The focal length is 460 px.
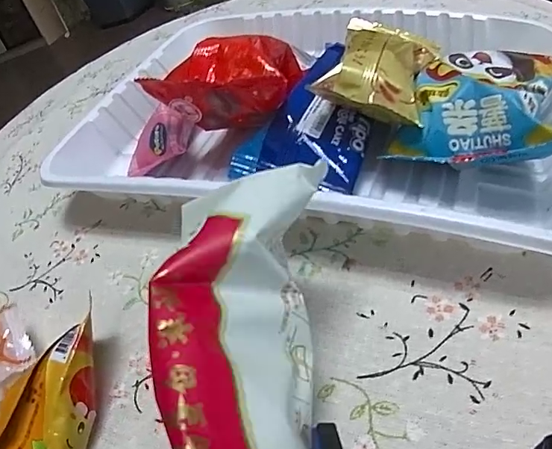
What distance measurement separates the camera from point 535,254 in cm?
15.5

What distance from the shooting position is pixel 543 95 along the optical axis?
0.173 metres

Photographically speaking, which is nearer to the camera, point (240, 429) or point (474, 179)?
point (240, 429)

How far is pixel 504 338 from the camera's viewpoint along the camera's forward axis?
0.445 ft

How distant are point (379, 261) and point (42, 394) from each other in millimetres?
131

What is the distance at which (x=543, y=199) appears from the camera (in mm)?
170

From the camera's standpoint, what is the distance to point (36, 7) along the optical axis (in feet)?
7.645

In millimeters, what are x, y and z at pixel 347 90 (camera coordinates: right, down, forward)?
(29, -56, 184)

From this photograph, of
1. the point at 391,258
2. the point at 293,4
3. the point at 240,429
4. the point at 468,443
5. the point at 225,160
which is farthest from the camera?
the point at 293,4

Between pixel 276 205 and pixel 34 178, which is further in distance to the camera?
pixel 34 178

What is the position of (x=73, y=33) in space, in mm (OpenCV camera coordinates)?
(-1217, -1240, 2484)

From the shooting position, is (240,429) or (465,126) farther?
(465,126)

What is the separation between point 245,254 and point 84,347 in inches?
3.04

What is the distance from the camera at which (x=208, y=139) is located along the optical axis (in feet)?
0.832

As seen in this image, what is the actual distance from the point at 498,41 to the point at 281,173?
0.686 feet

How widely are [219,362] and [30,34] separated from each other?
3.214 meters

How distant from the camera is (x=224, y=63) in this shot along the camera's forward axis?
202mm

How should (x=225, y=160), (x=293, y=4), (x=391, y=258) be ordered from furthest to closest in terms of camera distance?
(x=293, y=4) → (x=225, y=160) → (x=391, y=258)

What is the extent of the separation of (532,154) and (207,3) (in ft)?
6.818

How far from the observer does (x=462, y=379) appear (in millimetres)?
130

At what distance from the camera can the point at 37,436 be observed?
125 mm

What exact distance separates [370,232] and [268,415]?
10.8 cm

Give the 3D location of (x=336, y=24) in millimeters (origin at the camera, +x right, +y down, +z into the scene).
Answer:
(40, -137, 287)
